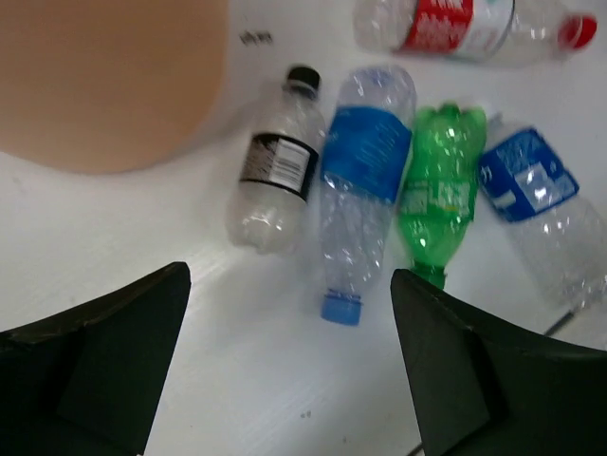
Can the camera see the small black-capped bottle right now? yes
Where in the image can you see the green bottle? (441, 185)
